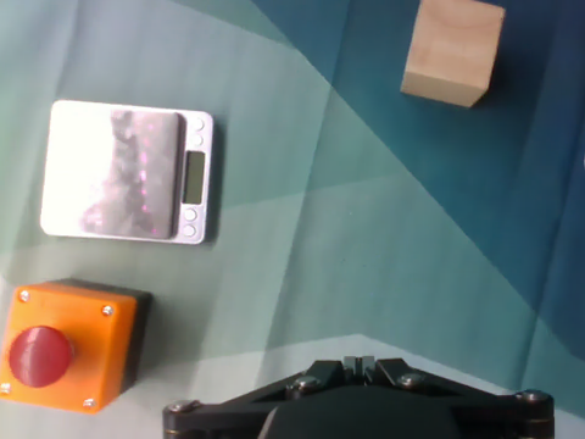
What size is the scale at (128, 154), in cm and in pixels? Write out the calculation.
Physical size ~ 12.4 cm
Edge pixels: (46, 166), (208, 180)
Apparent size = sqrt((208 - 46)**2 + (180 - 166)**2) = 163 px
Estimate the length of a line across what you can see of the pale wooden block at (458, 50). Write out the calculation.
Physical size ~ 5.8 cm
Edge pixels: (412, 40), (493, 59)
Apparent size = sqrt((493 - 412)**2 + (59 - 40)**2) = 83 px
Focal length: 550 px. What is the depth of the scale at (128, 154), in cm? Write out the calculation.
Depth = focal length * physical size / apparent size = 550 * 12.4 / 163 = 41.8 cm
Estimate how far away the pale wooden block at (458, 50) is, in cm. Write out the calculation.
Depth = focal length * physical size / apparent size = 550 * 5.8 / 83 = 38.4 cm
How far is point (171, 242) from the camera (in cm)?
43.0
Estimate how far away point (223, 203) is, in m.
0.442
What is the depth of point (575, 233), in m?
0.445
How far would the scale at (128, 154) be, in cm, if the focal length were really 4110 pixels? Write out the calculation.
Depth = focal length * physical size / apparent size = 4110 * 12.4 / 163 = 312.7 cm
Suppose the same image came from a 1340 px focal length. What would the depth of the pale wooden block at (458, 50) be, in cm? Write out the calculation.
Depth = focal length * physical size / apparent size = 1340 * 5.8 / 83 = 93.6 cm
